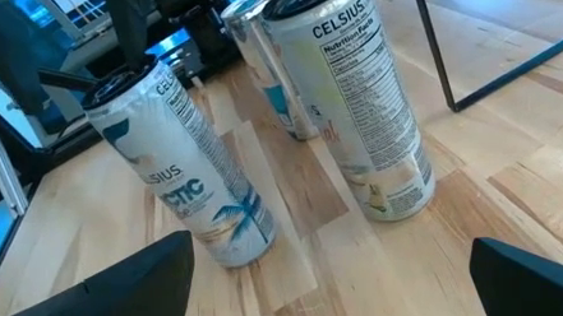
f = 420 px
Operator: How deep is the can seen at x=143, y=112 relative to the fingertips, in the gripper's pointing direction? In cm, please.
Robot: 13.1 cm
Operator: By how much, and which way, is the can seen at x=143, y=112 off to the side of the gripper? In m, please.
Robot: 0.098 m left
